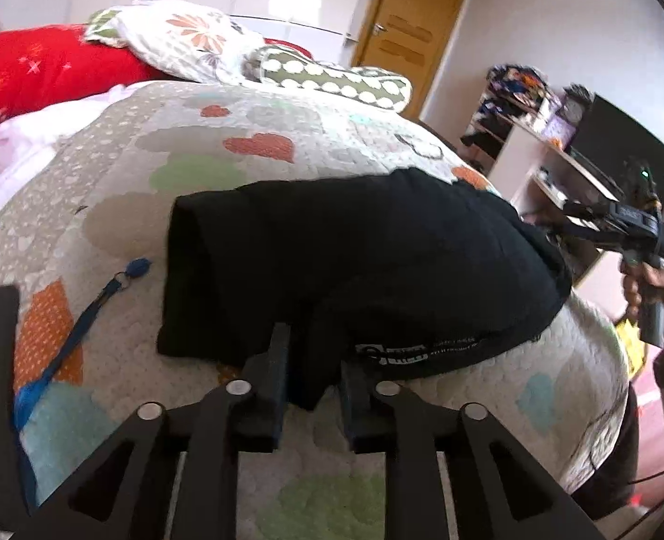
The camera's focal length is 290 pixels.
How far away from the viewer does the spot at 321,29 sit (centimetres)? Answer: 153.1 cm
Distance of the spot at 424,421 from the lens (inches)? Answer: 2.5 in
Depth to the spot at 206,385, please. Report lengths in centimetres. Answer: 12.3 cm
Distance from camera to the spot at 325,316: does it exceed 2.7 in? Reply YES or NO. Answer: YES
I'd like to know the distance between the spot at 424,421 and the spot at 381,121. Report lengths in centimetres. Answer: 61.2 cm
